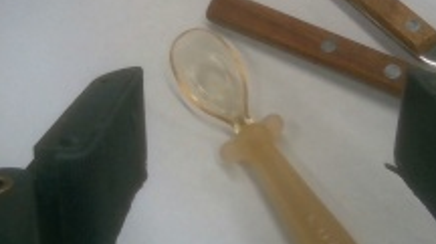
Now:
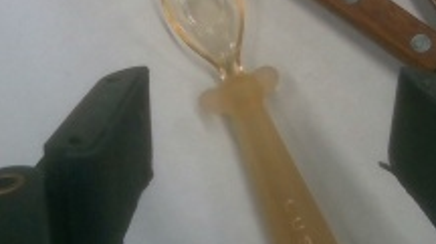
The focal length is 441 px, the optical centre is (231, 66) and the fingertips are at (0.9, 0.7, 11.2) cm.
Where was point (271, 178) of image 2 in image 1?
[292, 201]
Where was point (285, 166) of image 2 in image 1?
[303, 190]
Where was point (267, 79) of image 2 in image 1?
[274, 125]
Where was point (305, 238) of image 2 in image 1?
out of view
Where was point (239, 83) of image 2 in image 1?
[250, 130]
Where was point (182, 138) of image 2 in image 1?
[211, 190]
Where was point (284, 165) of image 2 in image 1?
[302, 189]
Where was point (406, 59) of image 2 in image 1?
[385, 88]
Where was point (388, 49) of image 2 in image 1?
[368, 83]
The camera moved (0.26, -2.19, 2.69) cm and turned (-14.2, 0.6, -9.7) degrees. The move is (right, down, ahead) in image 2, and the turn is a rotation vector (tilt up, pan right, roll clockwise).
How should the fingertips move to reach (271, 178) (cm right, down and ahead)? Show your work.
In image 1: (292, 201)
Lens distortion: small
Without the rotation = (292, 201) rotated by (14.2, -0.6, 9.7) degrees = (271, 96)
Disparity in y = 96 − 178 = -82 px
Pixels from centre = 96 − 66 = 30 px
Depth = (focal length × move down − pixels from centre × move ahead) ÷ disparity = (441 × (-2.19) − 30 × 2.69) ÷ (-82) = (-965.79 − 80.7) ÷ (-82) = -1046.49 ÷ (-82) = 12.8 cm
Right of the camera = (x − centre x) × depth ÷ focal length = (271 − 231) × 12.8 ÷ 441 = 1.2 cm
Down from the camera = (y − centre y) × depth ÷ focal length = (178 − 66) × 12.8 ÷ 441 = 3.3 cm
From the fingertips = (right, down, depth) − fingertips = (1.2, 3.3, 12.8) − (0.9, 0.7, 11.2) = (0.3, 2.6, 1.6) cm
Would closing now pinch that exact spot? no
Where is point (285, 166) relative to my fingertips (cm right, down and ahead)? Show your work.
In image 1: (303, 190)
Lens distortion: small
Without the rotation = (303, 190) rotated by (14.2, -0.6, 9.7) degrees = (284, 87)
Disparity in y = 87 − 166 = -79 px
Pixels from centre = 87 − 66 = 21 px
Depth = (focal length × move down − pixels from centre × move ahead) ÷ disparity = (441 × (-2.19) − 21 × 2.69) ÷ (-79) = (-965.79 − 56.49) ÷ (-79) = -1022.28 ÷ (-79) = 12.9 cm
Right of the camera = (x − centre x) × depth ÷ focal length = (285 − 231) × 12.9 ÷ 441 = 1.6 cm
Down from the camera = (y − centre y) × depth ÷ focal length = (166 − 66) × 12.9 ÷ 441 = 2.9 cm
From the fingertips = (right, down, depth) − fingertips = (1.6, 2.9, 12.9) − (0.9, 0.7, 11.2) = (0.7, 2.2, 1.7) cm
Would closing now pinch that exact spot? no
